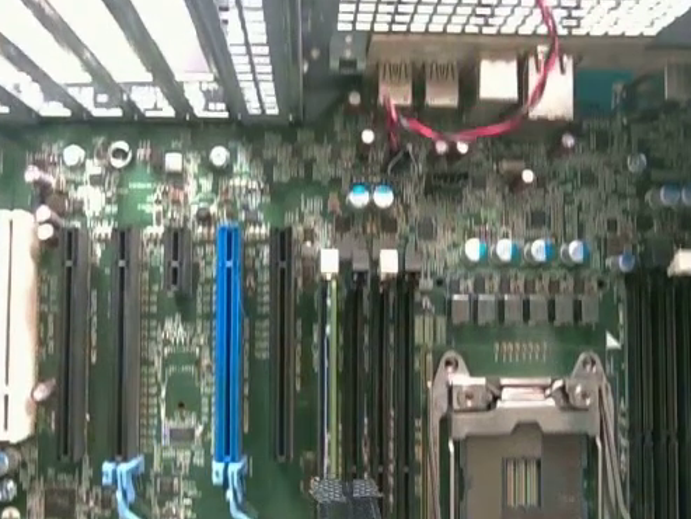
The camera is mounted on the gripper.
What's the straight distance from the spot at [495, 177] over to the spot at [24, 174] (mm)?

Roughly 190 mm

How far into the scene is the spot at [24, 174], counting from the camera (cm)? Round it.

Roughly 22 cm

